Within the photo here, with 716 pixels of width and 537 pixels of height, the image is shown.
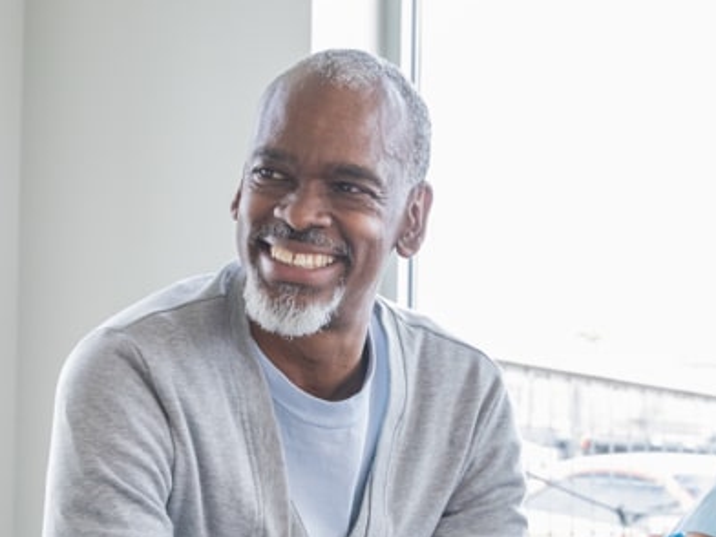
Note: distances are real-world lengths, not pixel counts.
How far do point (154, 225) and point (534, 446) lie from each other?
2.74 ft

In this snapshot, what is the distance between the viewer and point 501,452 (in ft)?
8.81

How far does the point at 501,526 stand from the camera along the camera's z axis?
2659mm

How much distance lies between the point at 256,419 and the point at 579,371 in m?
1.30

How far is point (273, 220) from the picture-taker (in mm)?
2560

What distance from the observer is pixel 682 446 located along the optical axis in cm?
354

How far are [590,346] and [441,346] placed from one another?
3.24ft

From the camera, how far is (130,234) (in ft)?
12.6

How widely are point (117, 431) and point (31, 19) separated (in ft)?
6.02

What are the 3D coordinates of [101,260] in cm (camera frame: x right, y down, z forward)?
(-50, -2, 387)

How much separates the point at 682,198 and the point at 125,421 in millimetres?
1534

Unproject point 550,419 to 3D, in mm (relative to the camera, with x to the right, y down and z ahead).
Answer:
(356, 278, 3680)

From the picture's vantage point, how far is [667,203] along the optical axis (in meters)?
3.61

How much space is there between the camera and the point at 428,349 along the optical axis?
271cm

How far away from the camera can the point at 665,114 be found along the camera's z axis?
11.9 feet

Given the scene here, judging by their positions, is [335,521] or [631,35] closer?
[335,521]

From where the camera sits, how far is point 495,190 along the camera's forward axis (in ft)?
12.5

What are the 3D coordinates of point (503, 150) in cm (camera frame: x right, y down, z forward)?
(28, -23, 380)

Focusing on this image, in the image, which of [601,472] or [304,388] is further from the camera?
[601,472]

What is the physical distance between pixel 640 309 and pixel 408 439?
3.69ft
